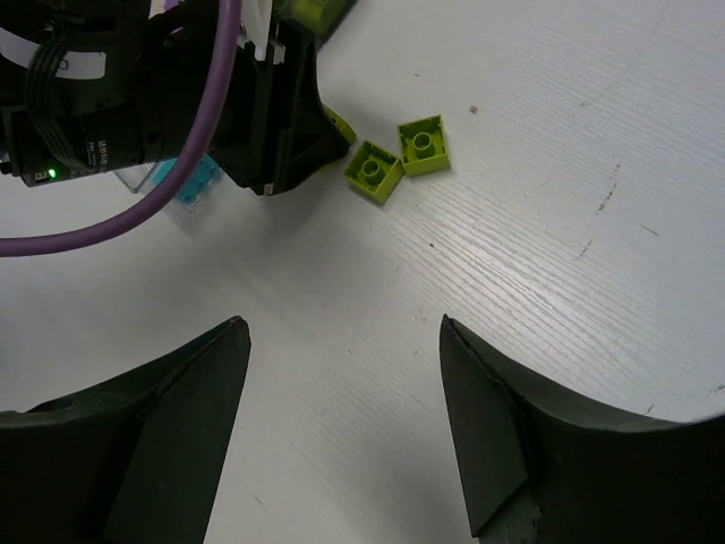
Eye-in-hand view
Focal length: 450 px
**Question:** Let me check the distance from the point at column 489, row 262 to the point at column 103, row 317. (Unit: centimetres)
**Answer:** Approximately 33.8cm.

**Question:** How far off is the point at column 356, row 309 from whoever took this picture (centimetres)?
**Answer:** Depth: 32.4cm.

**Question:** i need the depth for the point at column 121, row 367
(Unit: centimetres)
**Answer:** It's roughly 38.2cm from the lens.

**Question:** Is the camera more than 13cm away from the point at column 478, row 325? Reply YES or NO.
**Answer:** YES

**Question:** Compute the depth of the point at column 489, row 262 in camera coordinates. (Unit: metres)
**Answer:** It's 0.300m away.

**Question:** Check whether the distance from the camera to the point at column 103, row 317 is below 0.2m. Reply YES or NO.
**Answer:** NO

